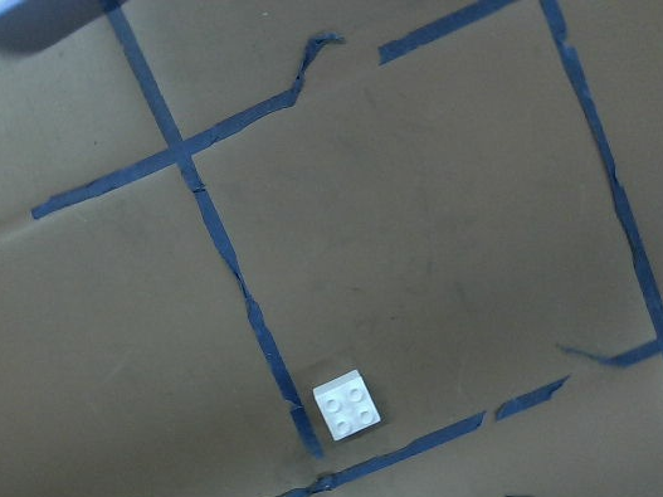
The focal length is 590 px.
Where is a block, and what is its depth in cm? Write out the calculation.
Pixel: (344, 399)
Edges: (334, 380), (358, 430)
Apparent span = sqrt((358 - 334)^2 + (430 - 380)^2) = 55 px
True span: about 3.4 cm
Distance from the camera = focal length * true span / apparent span = 590 * 3.4 / 55 = 36.5 cm
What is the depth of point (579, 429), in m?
0.386
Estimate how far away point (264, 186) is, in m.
0.363
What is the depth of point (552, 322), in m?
0.375
